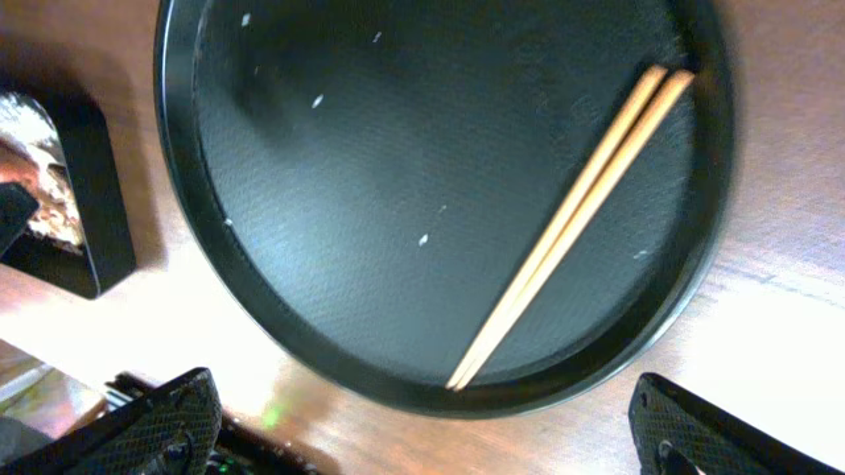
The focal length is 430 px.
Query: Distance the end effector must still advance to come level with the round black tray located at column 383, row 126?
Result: 0.206 m
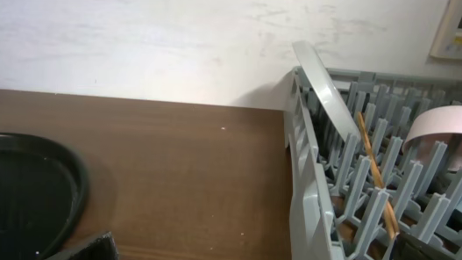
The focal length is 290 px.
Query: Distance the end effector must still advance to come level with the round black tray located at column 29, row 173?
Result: 0.254 m
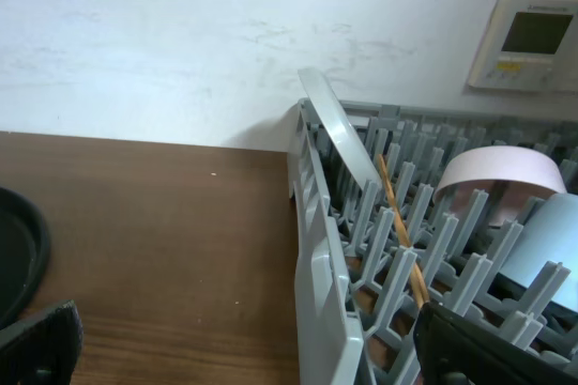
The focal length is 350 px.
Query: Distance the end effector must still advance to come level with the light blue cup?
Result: 0.170 m
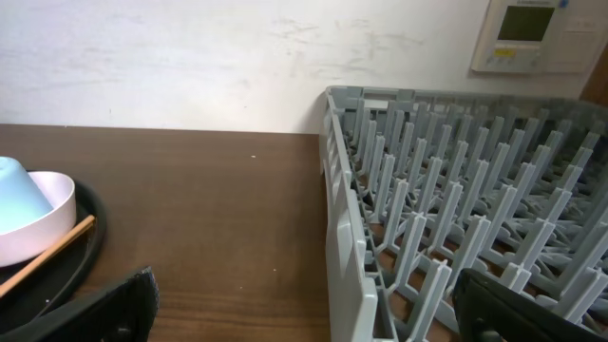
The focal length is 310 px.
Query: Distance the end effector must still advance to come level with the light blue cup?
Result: 0.189 m
